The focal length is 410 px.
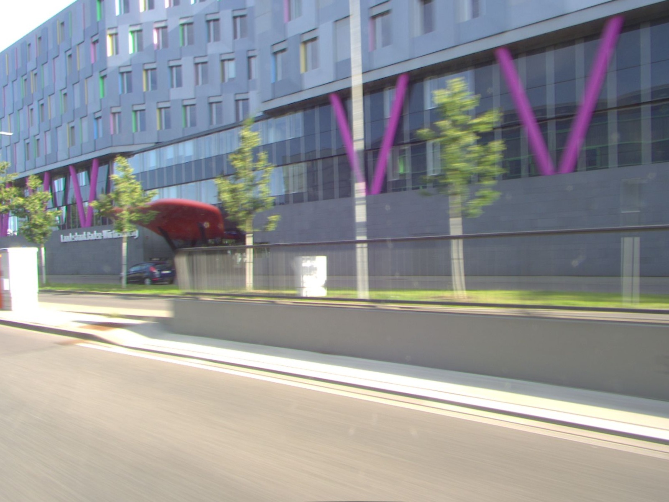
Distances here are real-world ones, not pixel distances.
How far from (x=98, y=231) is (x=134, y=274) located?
22.4 meters

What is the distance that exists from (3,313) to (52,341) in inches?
187

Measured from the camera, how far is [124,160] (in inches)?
880

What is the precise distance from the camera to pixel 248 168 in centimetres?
1822

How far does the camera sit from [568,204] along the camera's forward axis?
19596 mm

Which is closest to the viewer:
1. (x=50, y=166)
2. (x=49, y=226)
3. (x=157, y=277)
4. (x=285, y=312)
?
(x=285, y=312)

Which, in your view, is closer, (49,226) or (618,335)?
(618,335)

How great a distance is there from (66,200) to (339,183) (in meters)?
39.4

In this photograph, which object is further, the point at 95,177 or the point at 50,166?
the point at 50,166

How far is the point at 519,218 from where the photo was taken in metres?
20.9

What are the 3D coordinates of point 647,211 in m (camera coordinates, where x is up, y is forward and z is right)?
(1.73, 17.82, 14.13)

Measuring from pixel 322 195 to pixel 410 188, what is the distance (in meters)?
6.76

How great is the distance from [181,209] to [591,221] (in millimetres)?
25585

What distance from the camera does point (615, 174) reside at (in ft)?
60.7

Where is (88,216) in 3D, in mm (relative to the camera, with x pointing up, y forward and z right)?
(3503, 45382, -26276)

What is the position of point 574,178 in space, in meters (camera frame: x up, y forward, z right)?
(3.42, 19.44, 11.69)

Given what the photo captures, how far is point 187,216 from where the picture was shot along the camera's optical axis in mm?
32473

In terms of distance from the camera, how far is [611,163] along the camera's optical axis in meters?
19.7

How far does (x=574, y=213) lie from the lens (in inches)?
766

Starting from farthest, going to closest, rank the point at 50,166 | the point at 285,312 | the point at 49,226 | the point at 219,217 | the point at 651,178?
1. the point at 50,166
2. the point at 219,217
3. the point at 49,226
4. the point at 651,178
5. the point at 285,312

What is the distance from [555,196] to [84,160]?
45890 mm

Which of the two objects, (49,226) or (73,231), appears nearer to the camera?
(49,226)

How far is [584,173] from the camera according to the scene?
19197 mm
